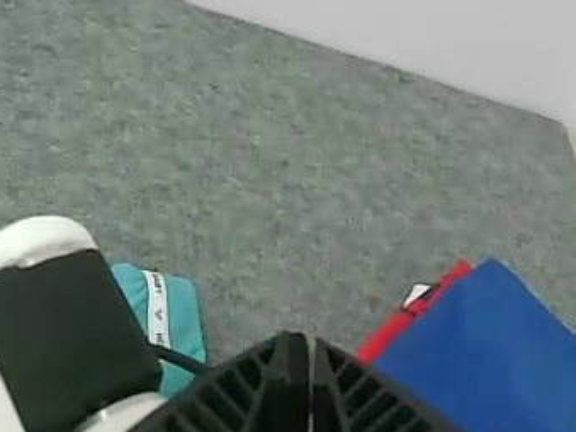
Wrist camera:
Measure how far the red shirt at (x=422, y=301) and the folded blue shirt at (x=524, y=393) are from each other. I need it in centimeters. It's about 8.4 cm.
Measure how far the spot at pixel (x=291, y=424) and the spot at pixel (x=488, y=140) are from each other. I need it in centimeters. It's about 56.8 cm.
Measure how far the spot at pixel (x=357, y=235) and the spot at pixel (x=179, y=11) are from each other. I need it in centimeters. It's about 22.1 cm.
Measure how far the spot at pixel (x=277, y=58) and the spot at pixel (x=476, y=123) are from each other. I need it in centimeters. It's about 18.9 cm.
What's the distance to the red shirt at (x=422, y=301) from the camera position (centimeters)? About 46.1 cm from the camera.
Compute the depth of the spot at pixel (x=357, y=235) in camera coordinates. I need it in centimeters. Around 51.5 cm.
